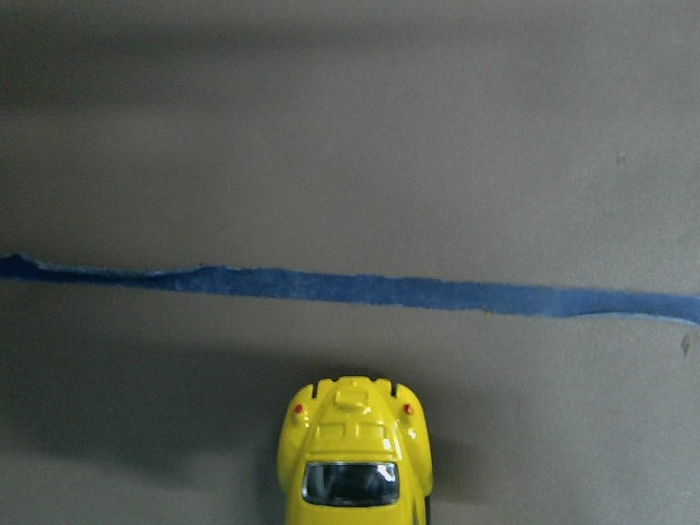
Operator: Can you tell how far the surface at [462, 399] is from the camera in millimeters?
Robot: 166 millimetres
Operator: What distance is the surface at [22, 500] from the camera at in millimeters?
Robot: 183 millimetres
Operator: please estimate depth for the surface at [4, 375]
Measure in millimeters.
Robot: 177 millimetres
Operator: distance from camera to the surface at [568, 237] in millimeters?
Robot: 156 millimetres
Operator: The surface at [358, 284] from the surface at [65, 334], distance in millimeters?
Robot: 102 millimetres
